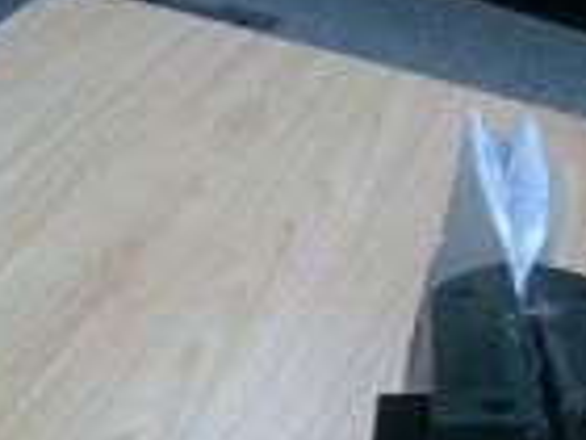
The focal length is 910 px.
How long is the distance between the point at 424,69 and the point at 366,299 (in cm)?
119.3

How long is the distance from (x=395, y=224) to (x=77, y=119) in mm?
193

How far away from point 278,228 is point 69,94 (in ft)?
0.552

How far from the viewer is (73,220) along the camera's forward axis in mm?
464

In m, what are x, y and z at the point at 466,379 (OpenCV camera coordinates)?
(0.017, 0.015, 0.086)

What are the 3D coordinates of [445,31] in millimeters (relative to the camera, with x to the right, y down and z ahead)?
(275, -332, 1631)

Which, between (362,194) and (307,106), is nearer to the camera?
(362,194)

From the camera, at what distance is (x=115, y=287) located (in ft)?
1.404

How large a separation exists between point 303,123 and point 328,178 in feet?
0.160

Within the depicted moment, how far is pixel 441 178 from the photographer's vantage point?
0.460 m

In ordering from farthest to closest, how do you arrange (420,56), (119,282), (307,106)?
(420,56)
(307,106)
(119,282)

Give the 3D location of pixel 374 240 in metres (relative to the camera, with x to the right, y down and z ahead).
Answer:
(0.040, 0.010, 0.433)

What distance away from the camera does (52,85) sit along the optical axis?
551 millimetres

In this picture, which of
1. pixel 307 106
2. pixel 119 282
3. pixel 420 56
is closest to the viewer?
pixel 119 282

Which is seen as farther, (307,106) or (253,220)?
(307,106)

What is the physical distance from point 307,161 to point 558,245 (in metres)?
0.138

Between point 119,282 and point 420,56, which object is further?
point 420,56

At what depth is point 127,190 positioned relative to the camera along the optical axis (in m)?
0.477

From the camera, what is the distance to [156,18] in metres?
0.593

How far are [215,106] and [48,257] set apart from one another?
130 mm

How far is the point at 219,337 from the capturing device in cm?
40.0

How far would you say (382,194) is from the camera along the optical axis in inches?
17.93

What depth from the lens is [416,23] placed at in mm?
1655
